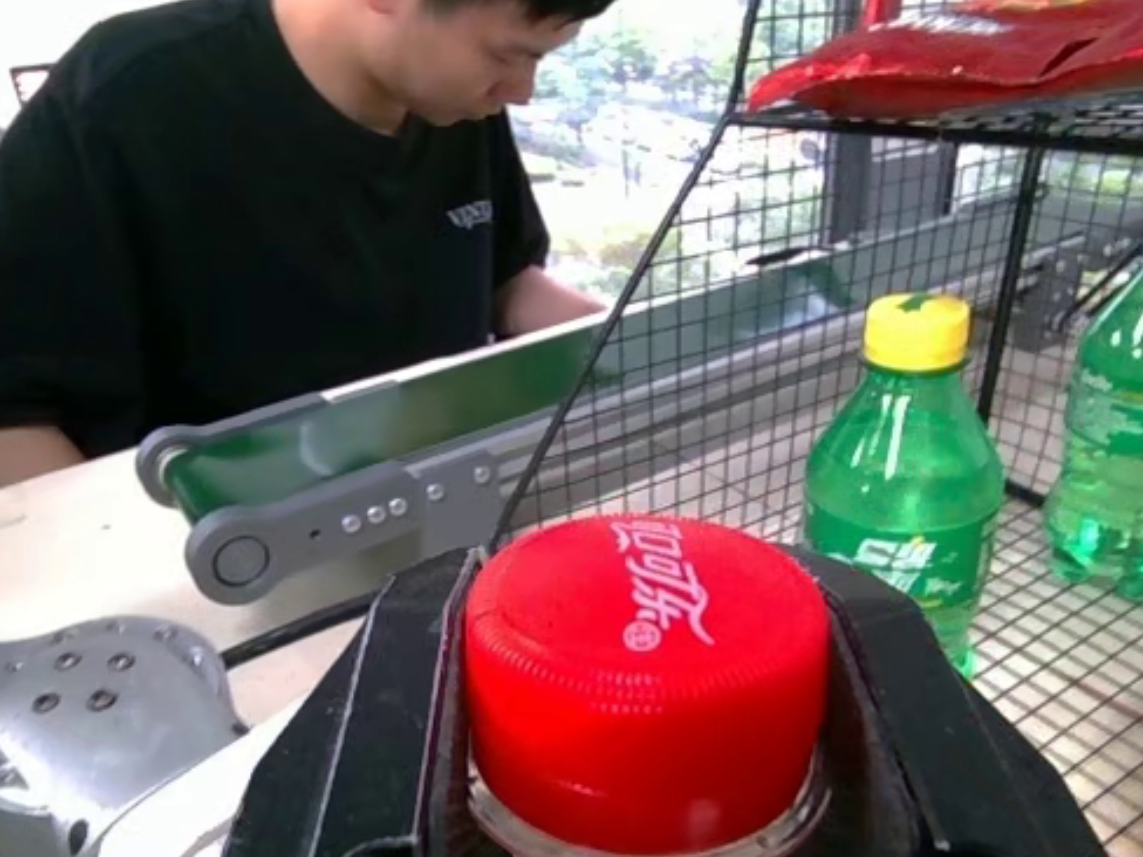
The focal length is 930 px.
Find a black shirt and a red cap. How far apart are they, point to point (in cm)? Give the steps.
Black shirt: at (244, 190), depth ≈ 72.7 cm
Red cap: at (645, 656), depth ≈ 6.9 cm
Difference in the image plane ≈ 37.0 cm
Depth difference = 72.7 - 6.9 = 65.8 cm
Distance = sqrt(difference in the image plane^2 + depth difference^2) = sqrt(37.0^2 + 65.8^2) = 75.5 cm
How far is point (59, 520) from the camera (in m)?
0.56
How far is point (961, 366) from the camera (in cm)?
28.1
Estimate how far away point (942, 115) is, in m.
0.23
